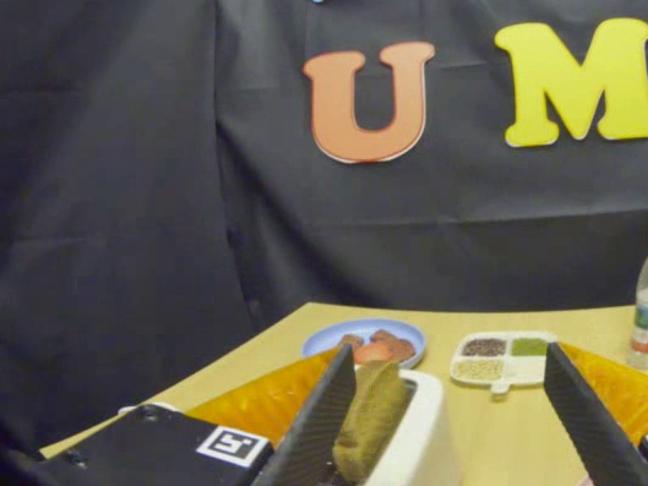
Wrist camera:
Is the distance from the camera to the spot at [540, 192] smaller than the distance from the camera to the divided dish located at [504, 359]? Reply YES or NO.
NO
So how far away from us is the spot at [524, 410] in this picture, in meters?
Around 0.412 meters.
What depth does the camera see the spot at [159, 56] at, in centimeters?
Maybe 81.5 centimeters.
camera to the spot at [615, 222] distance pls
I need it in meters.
I'd say 0.672 meters.
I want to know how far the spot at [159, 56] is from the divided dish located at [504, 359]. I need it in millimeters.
It's about 1022 millimeters.
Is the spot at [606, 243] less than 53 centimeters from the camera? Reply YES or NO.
NO
